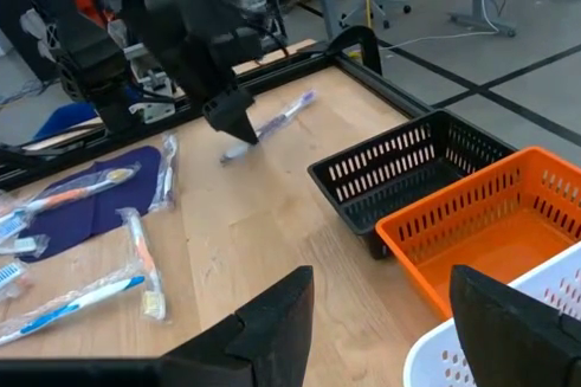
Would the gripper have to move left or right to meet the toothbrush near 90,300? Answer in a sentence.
The toothbrush near 90,300 is positioned to the gripper's left.

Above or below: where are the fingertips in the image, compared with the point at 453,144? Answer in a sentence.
The fingertips appear below the point at 453,144 in the image.

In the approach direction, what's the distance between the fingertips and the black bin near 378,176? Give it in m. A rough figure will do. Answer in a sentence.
The axial distance from the jaws to the black bin near 378,176 is 0.29 m.

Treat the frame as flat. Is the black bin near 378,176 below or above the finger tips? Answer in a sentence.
The black bin near 378,176 appears above the finger tips in the frame.

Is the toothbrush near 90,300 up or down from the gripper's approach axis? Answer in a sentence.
For pointing at the toothbrush near 90,300, the required vertical shift in the gripper frame is down.

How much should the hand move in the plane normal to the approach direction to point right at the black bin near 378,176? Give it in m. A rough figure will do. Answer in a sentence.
In the end effector's frame, pointing the fingers straight at the black bin near 378,176 calls for a shift of 0.02 m right and 0.05 m down.

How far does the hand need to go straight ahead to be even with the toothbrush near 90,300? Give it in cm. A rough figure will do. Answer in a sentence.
Only counting the approach direction, the toothbrush near 90,300 is forward of the fingertip plane by 21 cm.

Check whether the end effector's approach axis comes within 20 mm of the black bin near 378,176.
No.

